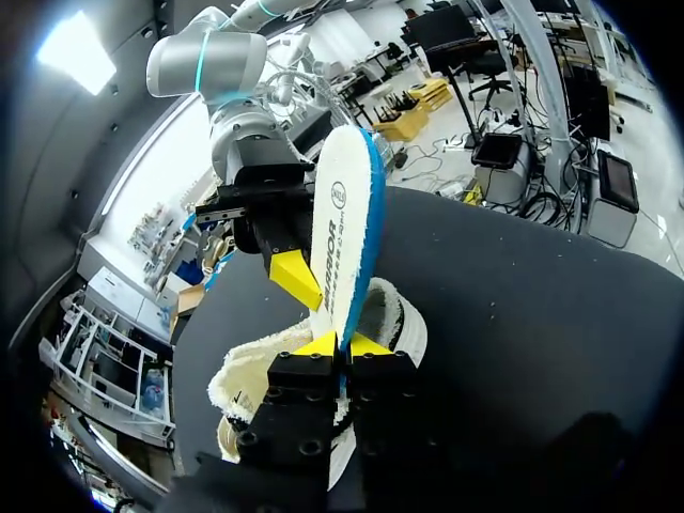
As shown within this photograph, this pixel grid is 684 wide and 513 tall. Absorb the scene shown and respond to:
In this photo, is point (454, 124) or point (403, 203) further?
point (454, 124)

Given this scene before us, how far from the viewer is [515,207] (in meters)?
0.781

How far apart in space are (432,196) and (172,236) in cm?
477.3

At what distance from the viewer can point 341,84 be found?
70.76 inches

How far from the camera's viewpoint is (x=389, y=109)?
1928 millimetres

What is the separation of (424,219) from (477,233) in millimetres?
66

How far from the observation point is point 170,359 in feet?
7.402

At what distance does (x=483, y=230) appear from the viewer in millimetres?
185

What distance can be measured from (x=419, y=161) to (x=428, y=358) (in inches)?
69.80

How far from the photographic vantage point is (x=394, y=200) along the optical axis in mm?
291

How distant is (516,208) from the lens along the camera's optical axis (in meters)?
0.778

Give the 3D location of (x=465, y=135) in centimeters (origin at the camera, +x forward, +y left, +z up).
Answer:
(149.1, -99.6, 95.1)

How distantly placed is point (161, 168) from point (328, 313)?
4865 mm

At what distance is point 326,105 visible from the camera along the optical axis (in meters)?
1.571

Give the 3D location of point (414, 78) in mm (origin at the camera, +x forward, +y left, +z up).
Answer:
(3030, -1245, 3073)

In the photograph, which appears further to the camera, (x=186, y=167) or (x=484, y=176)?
(x=186, y=167)

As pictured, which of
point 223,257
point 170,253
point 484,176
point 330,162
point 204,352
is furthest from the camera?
point 170,253
